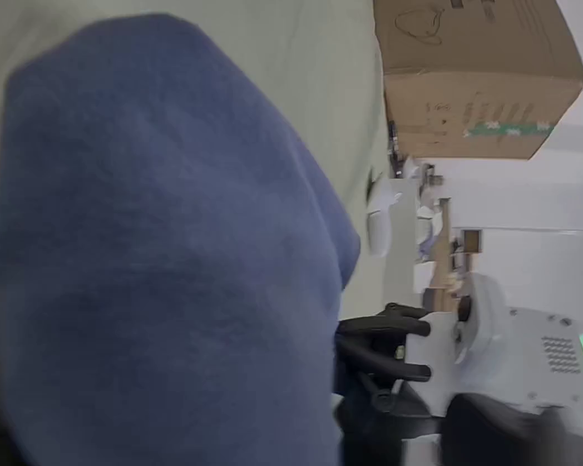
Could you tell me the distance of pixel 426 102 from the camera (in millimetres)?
690

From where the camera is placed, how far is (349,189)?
325mm

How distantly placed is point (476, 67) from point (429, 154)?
1.600 feet

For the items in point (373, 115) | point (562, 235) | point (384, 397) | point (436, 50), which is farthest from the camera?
point (562, 235)

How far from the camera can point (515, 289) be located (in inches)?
96.83

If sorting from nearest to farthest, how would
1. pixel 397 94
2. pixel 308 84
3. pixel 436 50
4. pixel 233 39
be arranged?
pixel 233 39
pixel 308 84
pixel 436 50
pixel 397 94

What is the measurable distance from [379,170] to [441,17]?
1.485ft

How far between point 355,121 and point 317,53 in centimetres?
13.3

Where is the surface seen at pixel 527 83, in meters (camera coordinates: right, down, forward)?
(0.513, -0.335, 0.516)

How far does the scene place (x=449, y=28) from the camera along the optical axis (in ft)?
1.87

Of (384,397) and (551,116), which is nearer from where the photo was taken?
(384,397)

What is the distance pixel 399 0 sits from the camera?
62.3cm

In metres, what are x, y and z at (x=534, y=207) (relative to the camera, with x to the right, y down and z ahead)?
(2.237, -0.267, 2.359)

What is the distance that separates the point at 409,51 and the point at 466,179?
241.6 cm

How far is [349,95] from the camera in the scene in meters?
0.32

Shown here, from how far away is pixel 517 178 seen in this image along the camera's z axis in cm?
235.4

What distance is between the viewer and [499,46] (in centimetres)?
52.0

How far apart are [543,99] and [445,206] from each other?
1125mm

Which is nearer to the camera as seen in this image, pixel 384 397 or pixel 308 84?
pixel 384 397

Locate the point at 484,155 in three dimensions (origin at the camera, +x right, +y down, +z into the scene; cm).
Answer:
(66.2, -27.6, 94.3)

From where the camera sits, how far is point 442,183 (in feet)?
8.85

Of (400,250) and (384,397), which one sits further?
(400,250)

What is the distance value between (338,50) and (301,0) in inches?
3.82
